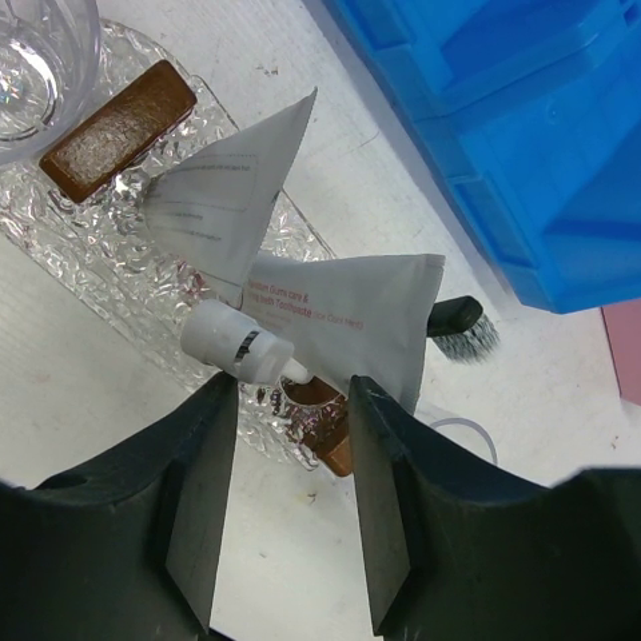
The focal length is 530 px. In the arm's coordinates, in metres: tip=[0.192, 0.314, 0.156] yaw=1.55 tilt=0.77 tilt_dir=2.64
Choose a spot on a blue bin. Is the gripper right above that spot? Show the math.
Blue bin: pixel (569, 120)
Going straight down, the gripper lands at: (179, 300)
Offset right in the image ~ 0.281 m
Offset up in the image ~ 0.113 m
Image right, in the arm's axes = (cos(yaw), sin(yaw)) = (cos(1.55), sin(1.55)) = (0.021, 1.000)
Image up, in the arm's axes = (-sin(yaw), cos(yaw)) = (-1.000, 0.021)
Move = offset right * image right + offset up * image up = 0.281 * (0.021, 1.000) + 0.113 * (-1.000, 0.021) = (-0.107, 0.283) m
Goal = tip + move = (0.192, 0.314) + (-0.107, 0.283) = (0.085, 0.597) m
Distance to move = sqrt((-0.107)**2 + 0.283**2) = 0.303 m
Lined up (within 0.02 m)? 0.303 >= 0.02, so no
